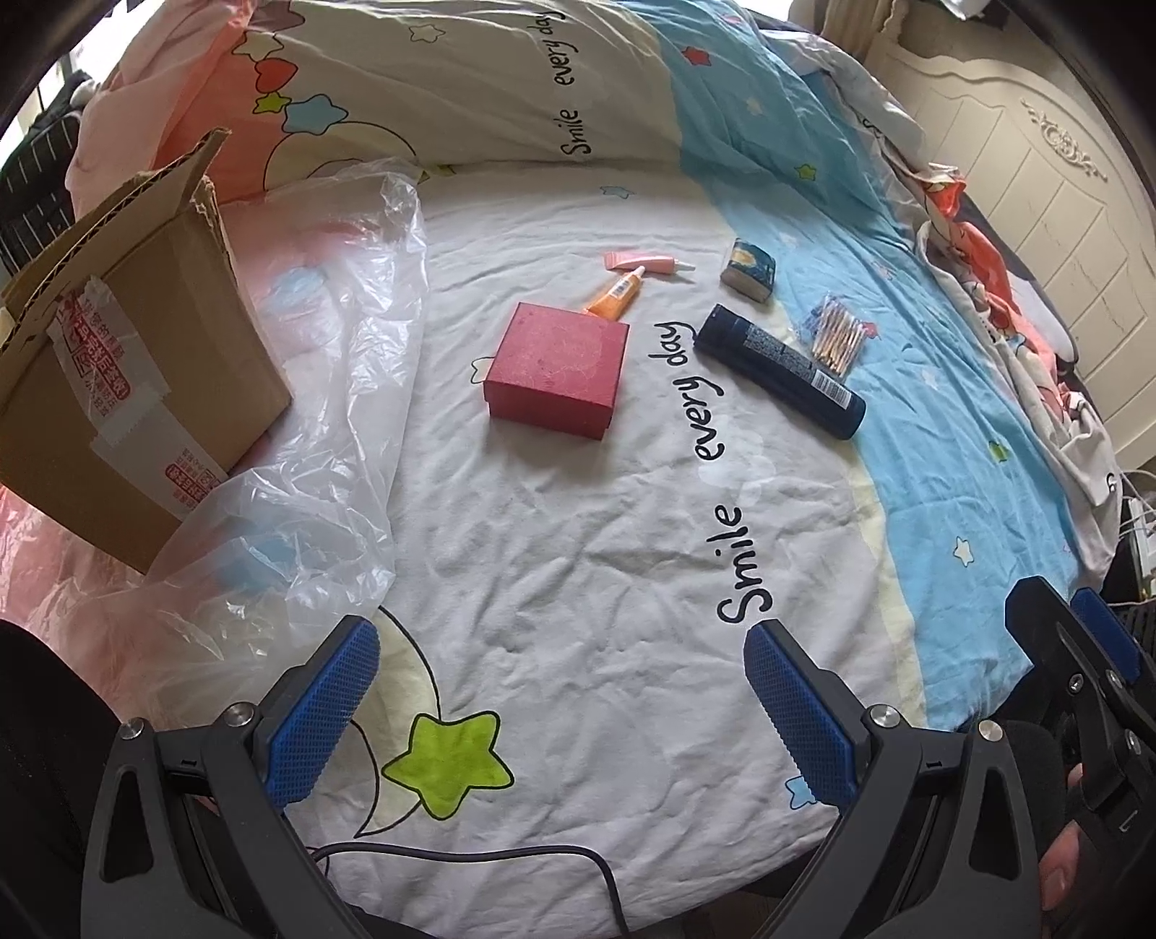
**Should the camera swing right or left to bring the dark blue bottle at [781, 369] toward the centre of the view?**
right

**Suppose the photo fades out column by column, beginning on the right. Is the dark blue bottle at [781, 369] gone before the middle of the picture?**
yes

